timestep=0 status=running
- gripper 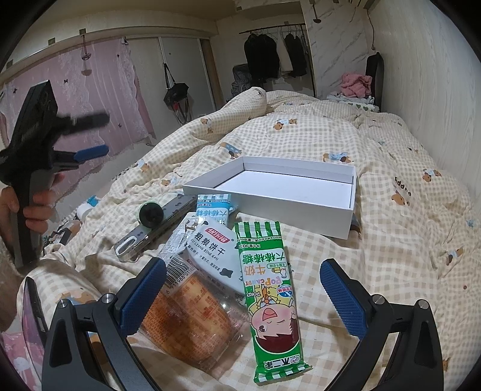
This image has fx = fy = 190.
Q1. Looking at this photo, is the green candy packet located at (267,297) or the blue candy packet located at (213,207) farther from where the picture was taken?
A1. blue candy packet

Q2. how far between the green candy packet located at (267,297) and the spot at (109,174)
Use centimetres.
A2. 169.6

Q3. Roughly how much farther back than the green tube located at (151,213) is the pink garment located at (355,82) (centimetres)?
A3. 85.2

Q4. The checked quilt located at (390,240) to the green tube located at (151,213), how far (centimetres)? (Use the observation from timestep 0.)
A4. 32.1

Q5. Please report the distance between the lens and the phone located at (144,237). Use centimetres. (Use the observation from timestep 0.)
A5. 21.3

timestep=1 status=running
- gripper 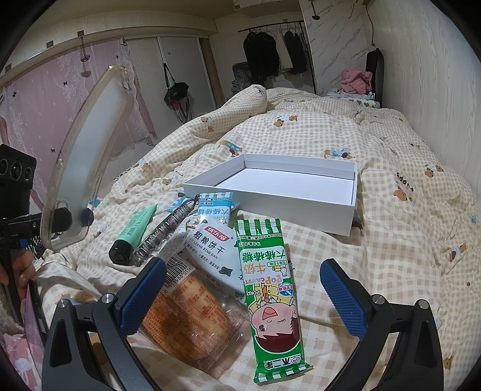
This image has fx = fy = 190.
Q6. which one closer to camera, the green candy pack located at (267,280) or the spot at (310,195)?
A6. green candy pack located at (267,280)

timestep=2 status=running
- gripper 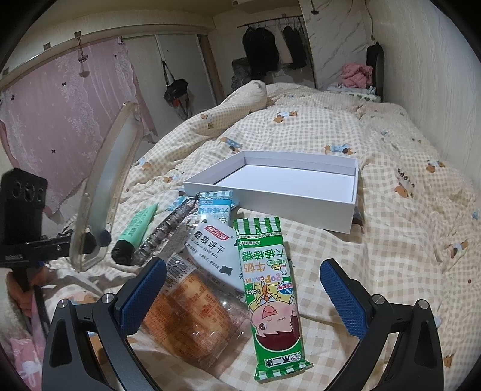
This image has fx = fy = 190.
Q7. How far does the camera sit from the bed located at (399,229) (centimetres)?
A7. 18.8

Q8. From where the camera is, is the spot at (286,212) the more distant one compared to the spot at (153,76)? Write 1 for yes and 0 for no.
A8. 0

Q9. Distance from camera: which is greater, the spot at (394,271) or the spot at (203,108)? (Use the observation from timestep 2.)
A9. spot at (203,108)

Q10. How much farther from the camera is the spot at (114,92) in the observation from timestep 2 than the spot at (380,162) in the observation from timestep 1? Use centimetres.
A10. 84.3

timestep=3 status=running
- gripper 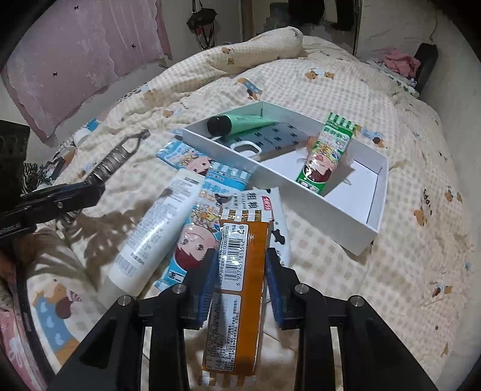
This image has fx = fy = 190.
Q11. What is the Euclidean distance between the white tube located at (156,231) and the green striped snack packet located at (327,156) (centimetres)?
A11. 19.9

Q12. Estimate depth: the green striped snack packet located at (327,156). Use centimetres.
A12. 19.9

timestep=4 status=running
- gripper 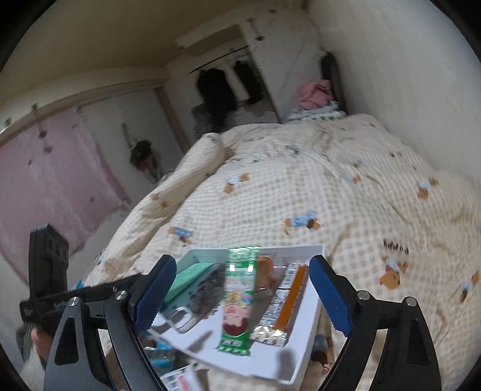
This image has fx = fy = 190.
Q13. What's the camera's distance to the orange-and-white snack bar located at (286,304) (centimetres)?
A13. 19.5

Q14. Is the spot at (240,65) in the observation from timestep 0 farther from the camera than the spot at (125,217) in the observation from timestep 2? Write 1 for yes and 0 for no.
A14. 1

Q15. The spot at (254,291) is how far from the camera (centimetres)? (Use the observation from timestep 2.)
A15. 12.7

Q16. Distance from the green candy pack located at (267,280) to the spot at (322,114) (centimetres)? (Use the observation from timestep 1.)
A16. 53.3

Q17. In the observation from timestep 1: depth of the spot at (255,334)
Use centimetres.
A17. 10.5

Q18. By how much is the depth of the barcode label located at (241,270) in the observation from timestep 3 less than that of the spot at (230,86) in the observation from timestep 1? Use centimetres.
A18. 237.2

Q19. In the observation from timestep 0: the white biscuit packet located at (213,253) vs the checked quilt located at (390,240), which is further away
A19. checked quilt

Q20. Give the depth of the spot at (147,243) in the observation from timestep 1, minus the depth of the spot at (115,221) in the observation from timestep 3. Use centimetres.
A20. 4.3

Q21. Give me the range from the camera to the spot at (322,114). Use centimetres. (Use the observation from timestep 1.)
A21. 47.9

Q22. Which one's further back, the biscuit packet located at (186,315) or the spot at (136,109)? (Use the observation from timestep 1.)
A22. spot at (136,109)

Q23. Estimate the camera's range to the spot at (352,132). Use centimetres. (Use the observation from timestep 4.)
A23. 67.9

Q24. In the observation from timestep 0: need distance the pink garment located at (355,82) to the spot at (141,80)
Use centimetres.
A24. 199.5

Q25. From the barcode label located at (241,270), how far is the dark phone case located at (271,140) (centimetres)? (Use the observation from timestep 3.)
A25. 21.5

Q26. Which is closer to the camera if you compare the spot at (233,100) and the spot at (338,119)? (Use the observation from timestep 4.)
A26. spot at (338,119)

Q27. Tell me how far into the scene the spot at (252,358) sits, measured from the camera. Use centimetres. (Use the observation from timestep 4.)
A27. 14.9

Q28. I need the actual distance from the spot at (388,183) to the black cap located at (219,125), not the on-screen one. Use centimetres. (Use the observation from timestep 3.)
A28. 27.7

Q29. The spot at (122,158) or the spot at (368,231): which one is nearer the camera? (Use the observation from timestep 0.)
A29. spot at (368,231)

